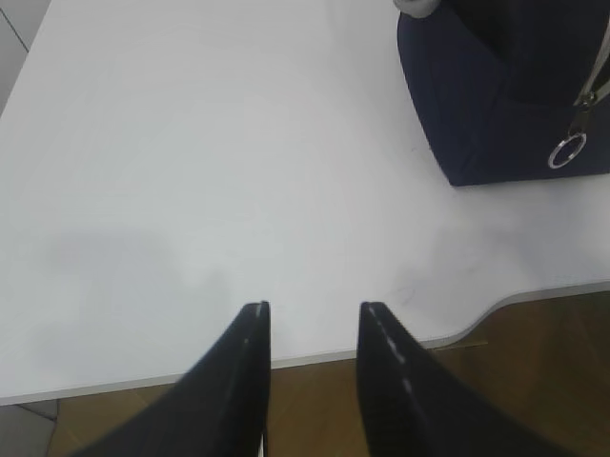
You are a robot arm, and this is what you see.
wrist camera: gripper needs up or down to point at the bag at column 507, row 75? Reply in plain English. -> Up in the wrist-cam view.
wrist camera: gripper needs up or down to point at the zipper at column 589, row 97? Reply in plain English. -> Up in the wrist-cam view.
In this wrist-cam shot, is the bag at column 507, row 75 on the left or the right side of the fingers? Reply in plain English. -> Right, I think.
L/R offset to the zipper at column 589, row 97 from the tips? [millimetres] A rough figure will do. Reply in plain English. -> 171 millimetres right, approximately.
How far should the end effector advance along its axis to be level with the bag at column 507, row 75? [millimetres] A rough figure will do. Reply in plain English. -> Still 201 millimetres.
